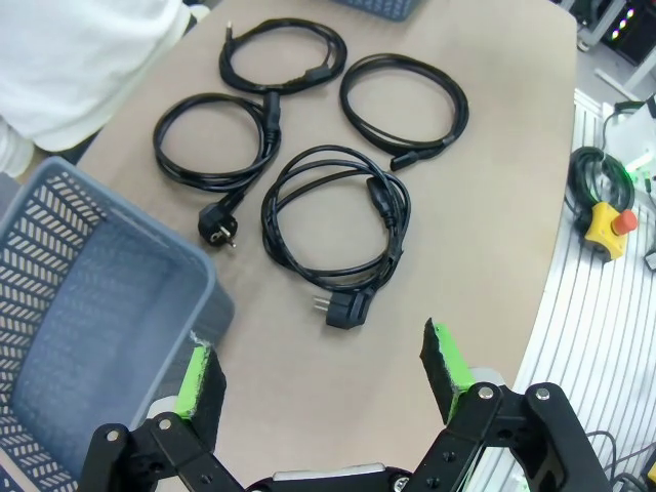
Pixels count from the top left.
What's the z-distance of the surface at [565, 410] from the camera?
3.2 inches
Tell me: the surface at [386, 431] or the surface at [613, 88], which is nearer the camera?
the surface at [386, 431]
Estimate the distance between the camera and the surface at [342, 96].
17.2 inches
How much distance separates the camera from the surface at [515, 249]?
15.7 inches
